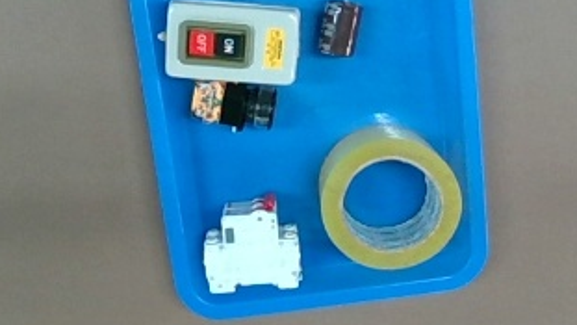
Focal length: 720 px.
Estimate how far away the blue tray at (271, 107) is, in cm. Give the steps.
True size ≈ 26.3 cm
Opposite edges: (149, 123), (477, 82)
Size in pixels = √((477 − 149)² + (123 − 82)²) = 331 px
Distance = focal length × true size / size in pixels = 720 × 26.3 / 331 = 57.2 cm
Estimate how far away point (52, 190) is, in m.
0.612
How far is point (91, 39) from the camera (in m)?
0.587
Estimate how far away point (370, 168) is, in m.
0.619
